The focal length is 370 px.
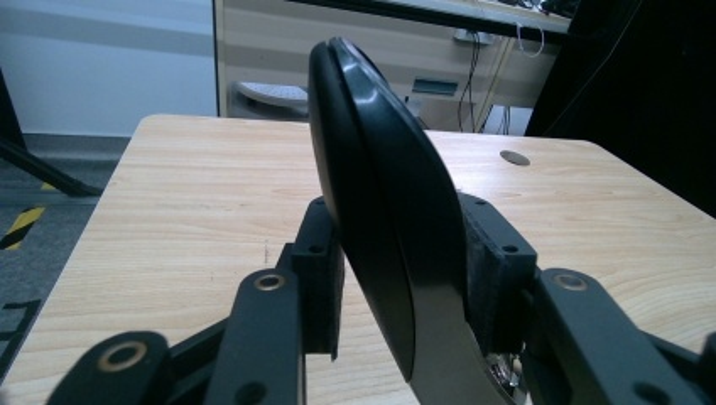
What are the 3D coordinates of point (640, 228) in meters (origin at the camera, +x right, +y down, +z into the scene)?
(0.372, 0.035, 0.480)

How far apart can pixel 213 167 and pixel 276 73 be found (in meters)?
1.173

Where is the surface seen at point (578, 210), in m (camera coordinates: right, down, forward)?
(0.296, 0.011, 0.491)

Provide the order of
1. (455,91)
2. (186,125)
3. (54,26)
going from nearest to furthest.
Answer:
1. (186,125)
2. (54,26)
3. (455,91)

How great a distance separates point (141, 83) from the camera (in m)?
1.274

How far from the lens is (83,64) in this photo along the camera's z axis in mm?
1193

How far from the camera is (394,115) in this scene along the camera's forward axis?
6.9cm

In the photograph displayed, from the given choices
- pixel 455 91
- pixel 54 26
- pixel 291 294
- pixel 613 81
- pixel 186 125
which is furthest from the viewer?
pixel 455 91

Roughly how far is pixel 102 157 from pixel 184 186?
1.244 meters

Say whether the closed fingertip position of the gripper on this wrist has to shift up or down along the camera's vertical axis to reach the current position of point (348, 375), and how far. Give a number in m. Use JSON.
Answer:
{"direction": "down", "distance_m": 0.110}

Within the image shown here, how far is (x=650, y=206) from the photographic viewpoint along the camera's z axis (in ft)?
1.777

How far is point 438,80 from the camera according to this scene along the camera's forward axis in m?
1.605

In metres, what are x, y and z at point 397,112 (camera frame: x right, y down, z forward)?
(0.007, -0.017, 0.069)

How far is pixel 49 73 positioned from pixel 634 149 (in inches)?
81.00

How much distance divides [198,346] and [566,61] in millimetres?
1635

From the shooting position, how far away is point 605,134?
146.6 centimetres

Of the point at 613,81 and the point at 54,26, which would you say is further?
the point at 613,81

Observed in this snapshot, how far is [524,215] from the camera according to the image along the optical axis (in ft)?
1.495

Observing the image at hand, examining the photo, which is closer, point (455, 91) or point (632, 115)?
point (632, 115)

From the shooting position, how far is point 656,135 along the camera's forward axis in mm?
1293

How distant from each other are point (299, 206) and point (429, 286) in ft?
1.056

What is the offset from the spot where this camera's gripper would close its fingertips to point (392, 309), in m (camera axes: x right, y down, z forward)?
(-0.002, 0.016, -0.034)

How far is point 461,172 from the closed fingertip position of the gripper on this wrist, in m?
0.429

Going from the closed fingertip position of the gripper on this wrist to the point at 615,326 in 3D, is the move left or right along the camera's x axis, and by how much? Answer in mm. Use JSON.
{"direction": "right", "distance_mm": 31}

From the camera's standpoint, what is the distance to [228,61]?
1.385m

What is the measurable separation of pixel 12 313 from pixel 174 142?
77.5 centimetres
